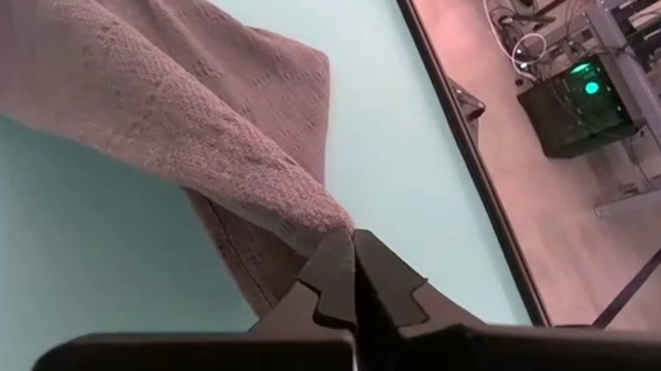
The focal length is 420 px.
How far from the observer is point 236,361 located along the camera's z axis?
0.110 feet

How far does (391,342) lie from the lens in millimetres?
65

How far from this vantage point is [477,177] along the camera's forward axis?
2.093 feet

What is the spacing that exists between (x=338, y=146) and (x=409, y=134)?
140mm

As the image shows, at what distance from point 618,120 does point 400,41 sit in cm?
272.5

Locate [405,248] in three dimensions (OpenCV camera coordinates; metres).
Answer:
(0.089, 0.076, 0.506)

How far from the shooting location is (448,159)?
2.058 ft

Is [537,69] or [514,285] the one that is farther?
[537,69]

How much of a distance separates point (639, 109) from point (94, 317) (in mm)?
3310

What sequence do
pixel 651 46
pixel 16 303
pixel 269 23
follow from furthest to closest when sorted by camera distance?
pixel 651 46
pixel 269 23
pixel 16 303

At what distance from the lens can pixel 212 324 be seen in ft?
1.096

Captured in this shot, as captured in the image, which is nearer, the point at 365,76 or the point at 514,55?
the point at 365,76

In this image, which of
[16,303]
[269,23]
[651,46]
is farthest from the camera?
[651,46]

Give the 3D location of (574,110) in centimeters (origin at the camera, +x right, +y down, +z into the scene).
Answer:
(166.0, -51.4, 290.4)

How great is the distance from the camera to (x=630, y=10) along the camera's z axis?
284.2 centimetres

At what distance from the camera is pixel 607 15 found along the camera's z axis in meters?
2.842

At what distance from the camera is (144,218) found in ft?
1.084

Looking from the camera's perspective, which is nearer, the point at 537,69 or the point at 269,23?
the point at 269,23

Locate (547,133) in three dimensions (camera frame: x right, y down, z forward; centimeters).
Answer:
(153.7, -37.1, 301.9)

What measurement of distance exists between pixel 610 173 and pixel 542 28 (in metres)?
1.236

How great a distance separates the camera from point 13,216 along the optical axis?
276 mm

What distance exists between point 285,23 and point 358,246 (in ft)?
1.559

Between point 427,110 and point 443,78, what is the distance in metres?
0.074
